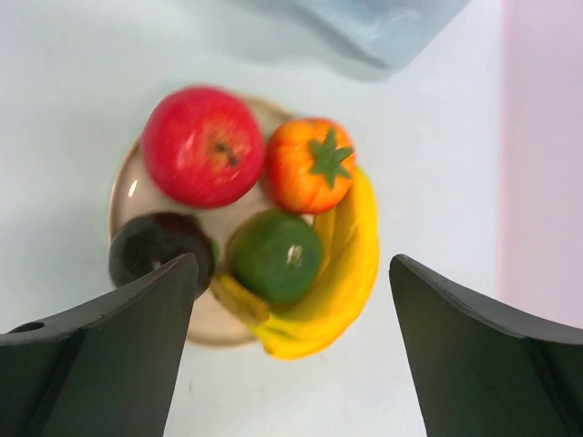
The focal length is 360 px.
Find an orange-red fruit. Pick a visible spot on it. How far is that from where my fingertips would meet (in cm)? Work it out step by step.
Where the fingertips would meet: pixel (288, 259), depth ~ 14.9 cm
Orange-red fruit: pixel (310, 166), depth ~ 25.7 cm
Forward = object depth - fingertip depth = 25.7 - 14.9 = 10.8 cm
Right of the fingertips ~ 1.4 cm
Down from the fingertips ~ -5.4 cm
Straight-line distance = sqrt(forward**2 + right**2 + down**2) = sqrt(10.8**2 + 1.4**2 + (-5.4)**2) = 12.2 cm
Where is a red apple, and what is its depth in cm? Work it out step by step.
Position in the image: (202, 146)
Edges: (173, 95), (232, 201)
Size in the image = sqrt((232 - 173)**2 + (201 - 95)**2) = 121 px
Physical size ~ 7.1 cm
Depth = focal length * physical size / size in the image = 360 * 7.1 / 121 = 21.1 cm
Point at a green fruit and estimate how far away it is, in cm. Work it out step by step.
Position in the image: (275, 257)
Edges: (242, 229), (314, 283)
Size in the image = sqrt((314 - 242)**2 + (283 - 229)**2) = 90 px
Physical size ~ 6.8 cm
Depth = focal length * physical size / size in the image = 360 * 6.8 / 90 = 27.2 cm
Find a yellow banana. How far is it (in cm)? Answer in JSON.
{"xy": [351, 264], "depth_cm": 28.3}
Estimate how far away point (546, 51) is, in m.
0.527
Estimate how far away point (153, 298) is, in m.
0.105
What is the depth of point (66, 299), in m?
0.236
